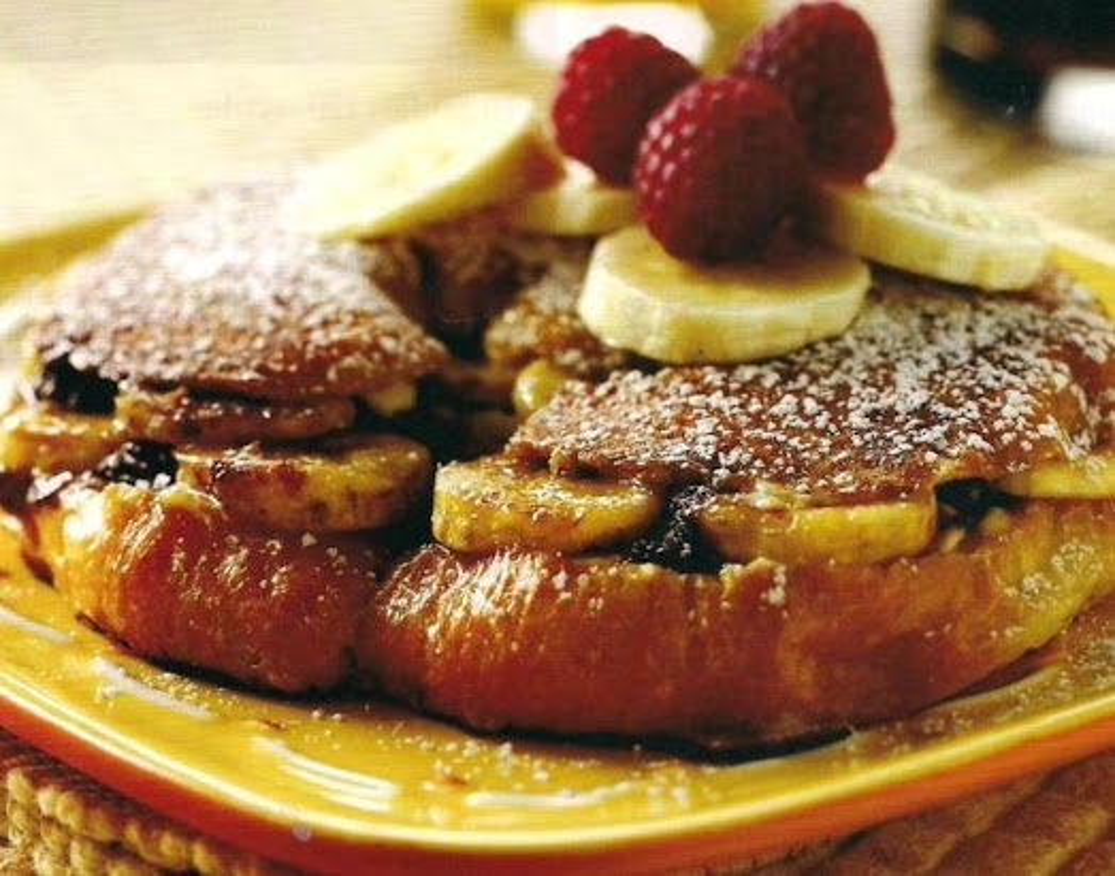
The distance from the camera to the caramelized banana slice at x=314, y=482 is two hundred eighty-four millimetres.
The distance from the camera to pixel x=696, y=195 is three hundred one millimetres.
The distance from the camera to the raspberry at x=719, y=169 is three hundred millimetres.
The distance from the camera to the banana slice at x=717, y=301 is two hundred ninety-nine millimetres.
